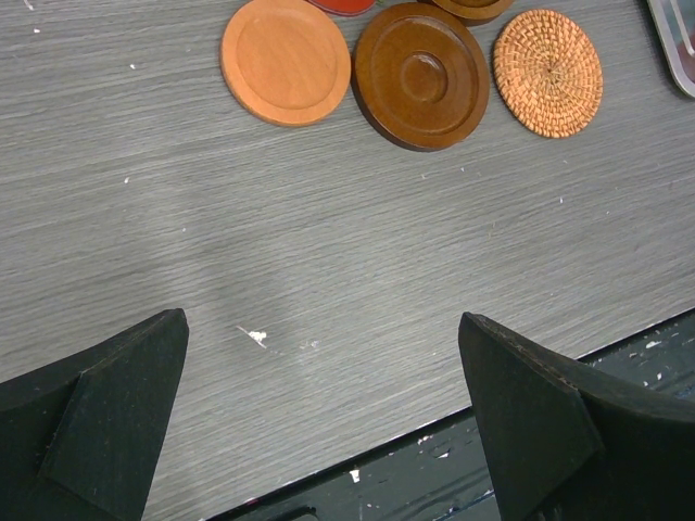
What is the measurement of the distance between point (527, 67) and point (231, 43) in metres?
0.234

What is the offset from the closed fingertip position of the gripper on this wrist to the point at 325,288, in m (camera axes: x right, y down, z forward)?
(-0.007, 0.001, 0.173)

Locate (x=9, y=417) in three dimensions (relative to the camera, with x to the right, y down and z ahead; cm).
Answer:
(-4.8, 2.2, 6.4)

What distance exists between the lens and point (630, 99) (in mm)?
424

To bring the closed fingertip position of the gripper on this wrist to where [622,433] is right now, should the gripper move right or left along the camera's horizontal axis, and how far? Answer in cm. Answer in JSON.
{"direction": "right", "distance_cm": 4.8}

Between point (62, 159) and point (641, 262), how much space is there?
45.7 centimetres

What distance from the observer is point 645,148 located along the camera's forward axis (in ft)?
1.403

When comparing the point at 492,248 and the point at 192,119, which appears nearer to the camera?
the point at 192,119

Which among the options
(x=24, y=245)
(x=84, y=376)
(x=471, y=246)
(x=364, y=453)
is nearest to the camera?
(x=84, y=376)

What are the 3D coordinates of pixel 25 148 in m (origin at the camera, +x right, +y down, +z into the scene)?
(-0.189, -0.066, 0.266)

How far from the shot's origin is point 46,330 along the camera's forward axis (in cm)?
26.5

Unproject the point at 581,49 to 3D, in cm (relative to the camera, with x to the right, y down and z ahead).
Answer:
(19.8, -17.9, 40.2)

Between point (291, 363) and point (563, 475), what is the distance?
9.47 inches

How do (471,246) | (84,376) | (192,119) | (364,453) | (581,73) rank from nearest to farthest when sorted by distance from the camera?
1. (84,376)
2. (192,119)
3. (364,453)
4. (471,246)
5. (581,73)

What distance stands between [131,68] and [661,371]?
48.3 cm

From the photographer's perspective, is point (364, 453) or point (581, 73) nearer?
point (364, 453)

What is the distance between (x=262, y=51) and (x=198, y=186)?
10.1cm

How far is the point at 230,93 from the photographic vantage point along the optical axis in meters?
0.307

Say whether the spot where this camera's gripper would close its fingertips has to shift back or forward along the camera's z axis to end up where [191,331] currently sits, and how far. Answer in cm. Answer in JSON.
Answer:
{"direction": "forward", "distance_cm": 14.2}

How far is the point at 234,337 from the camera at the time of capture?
0.984 ft

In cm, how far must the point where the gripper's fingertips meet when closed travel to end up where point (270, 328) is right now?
16.7

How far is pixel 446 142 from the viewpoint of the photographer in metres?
0.348

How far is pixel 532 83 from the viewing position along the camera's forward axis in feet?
1.257

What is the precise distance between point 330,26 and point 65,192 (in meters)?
0.206

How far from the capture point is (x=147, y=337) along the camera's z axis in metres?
0.114

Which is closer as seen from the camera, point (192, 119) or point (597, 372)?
point (597, 372)

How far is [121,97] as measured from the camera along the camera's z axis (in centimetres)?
28.5
